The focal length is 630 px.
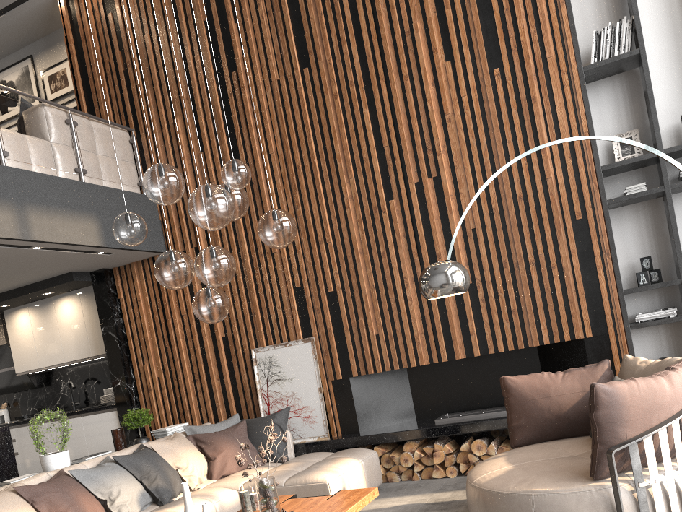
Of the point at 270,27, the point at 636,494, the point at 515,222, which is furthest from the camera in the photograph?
the point at 270,27

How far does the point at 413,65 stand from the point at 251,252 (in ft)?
7.54

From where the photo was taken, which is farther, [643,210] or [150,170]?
[643,210]

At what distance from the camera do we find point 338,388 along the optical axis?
5998 millimetres

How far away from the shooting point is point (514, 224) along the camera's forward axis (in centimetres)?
537

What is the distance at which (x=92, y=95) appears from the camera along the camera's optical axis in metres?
7.36

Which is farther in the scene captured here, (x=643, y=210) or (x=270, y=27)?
(x=270, y=27)

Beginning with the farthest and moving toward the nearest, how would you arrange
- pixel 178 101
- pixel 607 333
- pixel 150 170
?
1. pixel 178 101
2. pixel 607 333
3. pixel 150 170

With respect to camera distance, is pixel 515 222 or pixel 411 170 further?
pixel 411 170

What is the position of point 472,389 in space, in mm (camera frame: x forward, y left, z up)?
(5889, -1253, -1264)

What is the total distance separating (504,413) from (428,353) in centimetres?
86

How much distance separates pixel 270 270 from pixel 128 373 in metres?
2.12

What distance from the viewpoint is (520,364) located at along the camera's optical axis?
5725mm

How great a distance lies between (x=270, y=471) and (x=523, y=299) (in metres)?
2.57

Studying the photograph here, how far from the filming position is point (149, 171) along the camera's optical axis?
3425mm

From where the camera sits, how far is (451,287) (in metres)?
3.83

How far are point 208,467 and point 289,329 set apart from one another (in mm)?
1554

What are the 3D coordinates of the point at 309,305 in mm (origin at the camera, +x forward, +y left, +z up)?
(6130, 308, -477)

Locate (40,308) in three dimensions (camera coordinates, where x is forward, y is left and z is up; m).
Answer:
(7.71, 3.65, -0.64)

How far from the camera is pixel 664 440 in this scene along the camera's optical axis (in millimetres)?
3033

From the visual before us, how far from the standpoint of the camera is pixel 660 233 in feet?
17.6

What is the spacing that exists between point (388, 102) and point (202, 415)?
12.0 feet

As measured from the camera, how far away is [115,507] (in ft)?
13.9
